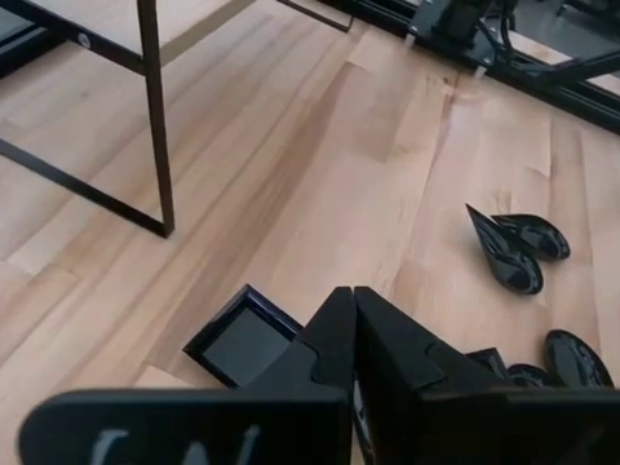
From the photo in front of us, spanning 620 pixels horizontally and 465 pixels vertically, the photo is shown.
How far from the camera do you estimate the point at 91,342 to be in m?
0.260

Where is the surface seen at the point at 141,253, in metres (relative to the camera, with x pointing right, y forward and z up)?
(-0.122, 0.303, -0.015)

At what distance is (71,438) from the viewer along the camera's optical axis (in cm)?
3.5

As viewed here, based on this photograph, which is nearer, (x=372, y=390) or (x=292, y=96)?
(x=372, y=390)

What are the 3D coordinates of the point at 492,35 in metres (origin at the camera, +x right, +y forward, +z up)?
(0.258, 0.583, 0.278)

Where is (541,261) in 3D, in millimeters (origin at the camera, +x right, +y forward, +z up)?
(222, 393, -28)

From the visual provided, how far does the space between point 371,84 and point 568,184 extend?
25.9 cm

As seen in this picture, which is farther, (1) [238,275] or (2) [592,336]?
(2) [592,336]

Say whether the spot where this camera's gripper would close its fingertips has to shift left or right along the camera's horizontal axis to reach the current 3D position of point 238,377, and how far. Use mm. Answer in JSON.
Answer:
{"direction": "left", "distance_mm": 57}

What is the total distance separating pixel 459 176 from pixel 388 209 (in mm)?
108

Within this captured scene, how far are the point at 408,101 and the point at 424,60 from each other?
11.0 cm

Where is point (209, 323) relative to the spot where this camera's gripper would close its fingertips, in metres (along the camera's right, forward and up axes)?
(-0.077, 0.162, -0.039)

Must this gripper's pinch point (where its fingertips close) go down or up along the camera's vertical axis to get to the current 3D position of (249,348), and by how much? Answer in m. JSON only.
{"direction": "down", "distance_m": 0.056}

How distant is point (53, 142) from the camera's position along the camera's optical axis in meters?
0.343

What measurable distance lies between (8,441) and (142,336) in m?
0.084

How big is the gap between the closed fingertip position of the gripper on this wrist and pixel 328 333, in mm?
33

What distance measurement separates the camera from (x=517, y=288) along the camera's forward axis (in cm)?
35.5

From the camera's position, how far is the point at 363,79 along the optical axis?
50.6 centimetres

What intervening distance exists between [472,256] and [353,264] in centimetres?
11.7

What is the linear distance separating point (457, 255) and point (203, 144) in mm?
250

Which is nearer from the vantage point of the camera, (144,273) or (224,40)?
(144,273)

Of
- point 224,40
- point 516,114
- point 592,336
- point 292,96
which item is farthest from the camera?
point 516,114

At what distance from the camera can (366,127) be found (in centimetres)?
45.2

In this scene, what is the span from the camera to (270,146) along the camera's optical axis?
40.0 centimetres

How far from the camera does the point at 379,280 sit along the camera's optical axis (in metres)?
0.337

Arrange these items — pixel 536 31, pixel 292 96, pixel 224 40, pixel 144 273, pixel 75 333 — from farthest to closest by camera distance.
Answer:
pixel 536 31, pixel 224 40, pixel 292 96, pixel 144 273, pixel 75 333

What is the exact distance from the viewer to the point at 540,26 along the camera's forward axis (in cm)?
294.9
